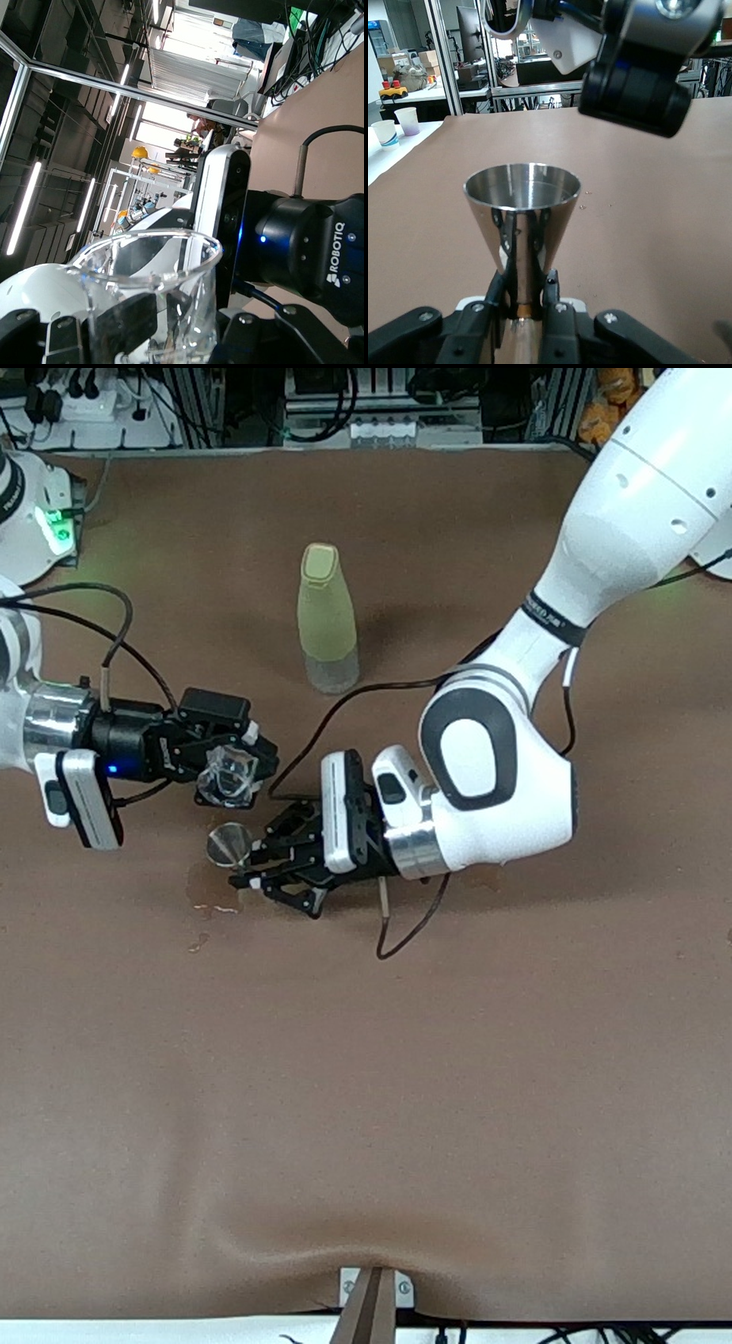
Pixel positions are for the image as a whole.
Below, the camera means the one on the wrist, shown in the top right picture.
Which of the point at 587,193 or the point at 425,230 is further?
the point at 587,193

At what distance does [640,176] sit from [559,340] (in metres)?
0.558

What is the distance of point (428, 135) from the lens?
1026 mm

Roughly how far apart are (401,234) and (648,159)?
1.758 ft

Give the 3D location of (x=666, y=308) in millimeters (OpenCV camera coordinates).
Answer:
(131, 142, 329)

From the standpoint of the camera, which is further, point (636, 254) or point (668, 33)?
point (636, 254)

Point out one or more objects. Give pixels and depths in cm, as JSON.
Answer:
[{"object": "metal cup", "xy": [522, 198], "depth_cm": 14.1}]

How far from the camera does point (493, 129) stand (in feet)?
3.259

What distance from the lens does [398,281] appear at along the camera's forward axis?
397mm

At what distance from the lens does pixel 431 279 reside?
396 millimetres

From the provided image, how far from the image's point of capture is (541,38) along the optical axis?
220 mm

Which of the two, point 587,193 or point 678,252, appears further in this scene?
point 587,193

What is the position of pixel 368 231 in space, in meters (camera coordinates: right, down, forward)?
(-0.323, 0.087, 0.512)

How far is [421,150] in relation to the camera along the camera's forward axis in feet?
2.844

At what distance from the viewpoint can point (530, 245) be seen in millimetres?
112

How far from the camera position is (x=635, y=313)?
0.327 meters

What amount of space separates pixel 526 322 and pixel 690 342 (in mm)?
238
